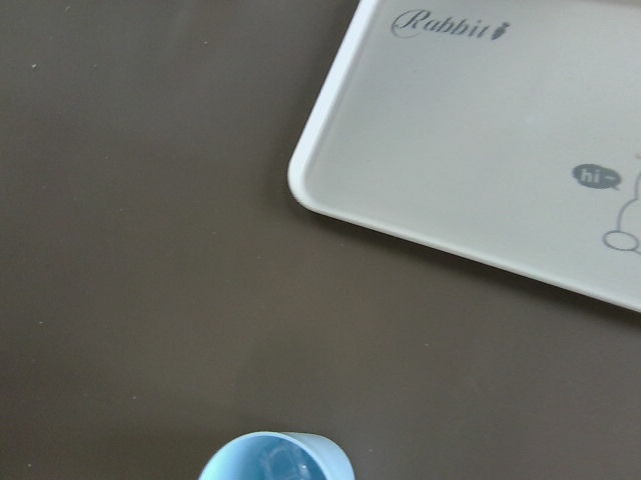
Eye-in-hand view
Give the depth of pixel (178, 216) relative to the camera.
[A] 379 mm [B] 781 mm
[A] 379 mm
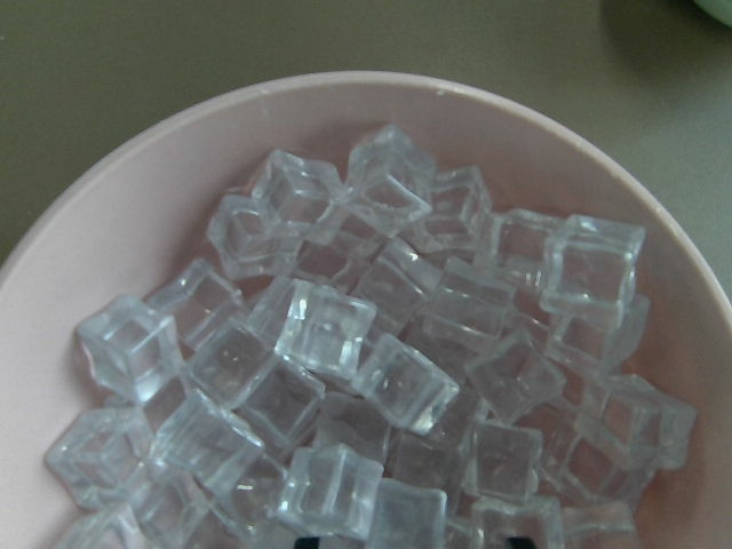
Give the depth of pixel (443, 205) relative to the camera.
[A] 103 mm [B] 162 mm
[B] 162 mm
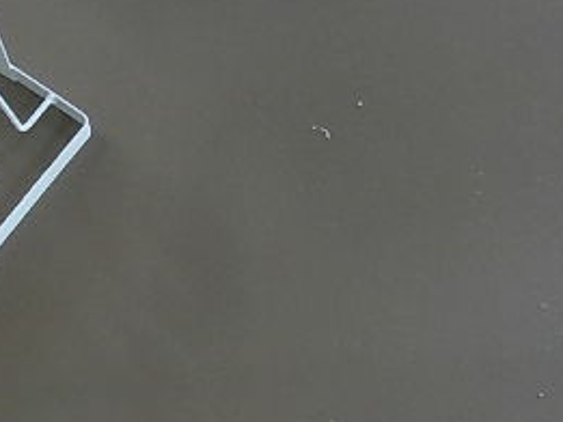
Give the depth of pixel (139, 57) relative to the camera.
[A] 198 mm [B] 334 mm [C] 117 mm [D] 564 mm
[D] 564 mm
